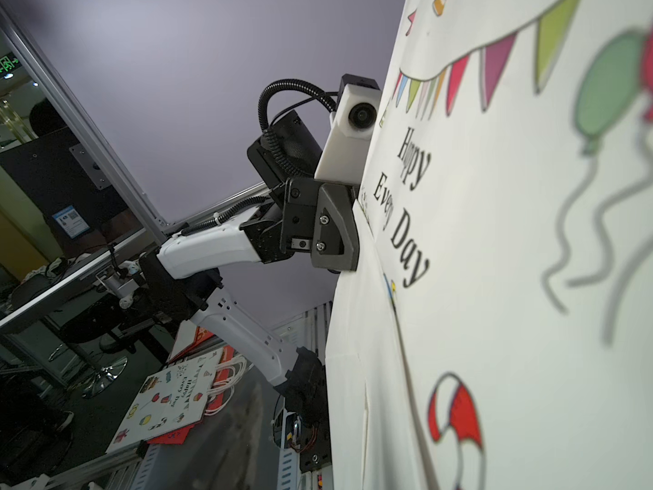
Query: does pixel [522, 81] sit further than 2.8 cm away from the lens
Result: yep
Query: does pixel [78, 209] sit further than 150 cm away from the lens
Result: nope
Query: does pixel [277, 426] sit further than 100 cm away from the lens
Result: nope
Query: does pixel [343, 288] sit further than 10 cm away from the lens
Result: yep
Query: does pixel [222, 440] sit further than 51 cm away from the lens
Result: yep
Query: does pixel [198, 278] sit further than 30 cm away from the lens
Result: yep
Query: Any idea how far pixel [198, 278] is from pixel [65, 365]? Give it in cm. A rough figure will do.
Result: 351
